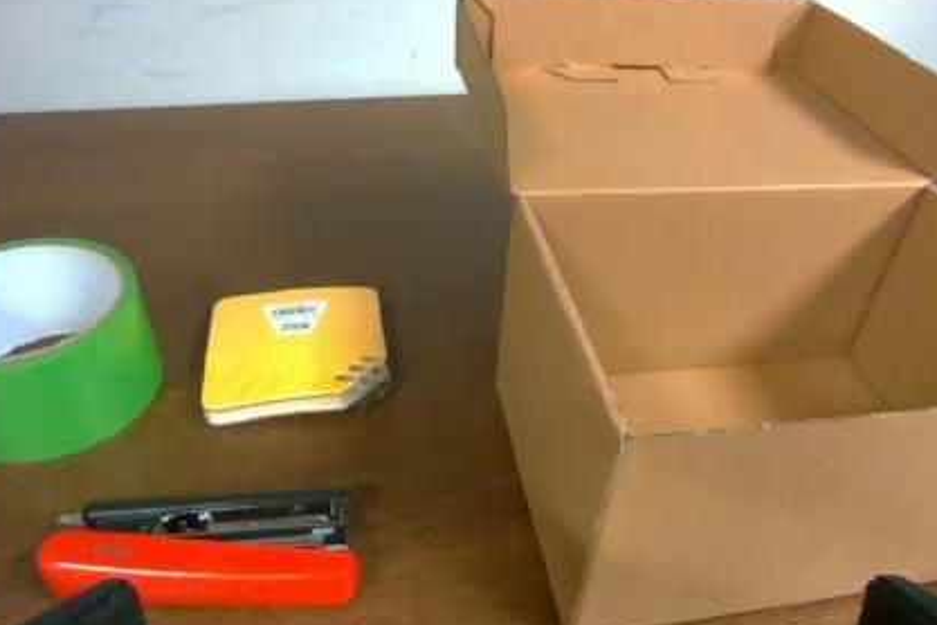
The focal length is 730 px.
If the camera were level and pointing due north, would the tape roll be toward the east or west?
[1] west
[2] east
[1]
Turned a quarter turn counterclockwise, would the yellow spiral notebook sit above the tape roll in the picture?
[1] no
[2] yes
[2]
